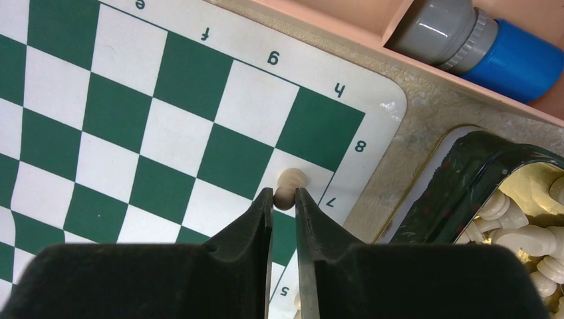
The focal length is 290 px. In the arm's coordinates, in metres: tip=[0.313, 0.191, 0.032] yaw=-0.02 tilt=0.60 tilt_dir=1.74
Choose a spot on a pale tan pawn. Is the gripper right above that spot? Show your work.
Pale tan pawn: at (292, 179)
Spot straight below the gripper: (286, 186)
Offset right in the picture ≈ 0.003 m
Offset up in the picture ≈ 0.003 m
Picture right, in the arm's axes = (cos(yaw), sin(yaw)) = (cos(-0.02), sin(-0.02)) = (1.000, -0.020)
Picture up, in the arm's axes = (-sin(yaw), cos(yaw)) = (0.020, 1.000)
Move = offset right * picture right + offset up * picture up = 0.003 * (1.000, -0.020) + 0.003 * (0.020, 1.000) = (0.003, 0.003) m
Goal = tip + move = (0.313, 0.191) + (0.003, 0.003) = (0.316, 0.194) m
Distance to move = sqrt(0.003^2 + 0.003^2) = 0.004 m
Lined up (within 0.02 m)? 0.004 < 0.02, so yes
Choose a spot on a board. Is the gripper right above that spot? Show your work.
Board: at (169, 102)
Spot straight below the gripper: (286, 186)
Offset right in the picture ≈ -0.068 m
Offset up in the picture ≈ 0.044 m
Picture right, in the arm's axes = (cos(yaw), sin(yaw)) = (cos(-0.02), sin(-0.02)) = (1.000, -0.020)
Picture up, in the arm's axes = (-sin(yaw), cos(yaw)) = (0.020, 1.000)
Move = offset right * picture right + offset up * picture up = -0.068 * (1.000, -0.020) + 0.044 * (0.020, 1.000) = (-0.067, 0.045) m
Goal = tip + move = (0.313, 0.191) + (-0.067, 0.045) = (0.246, 0.236) m
Distance to move = sqrt((-0.067)^2 + 0.045^2) = 0.081 m
Lined up (within 0.02 m)? 0.081 >= 0.02, so no
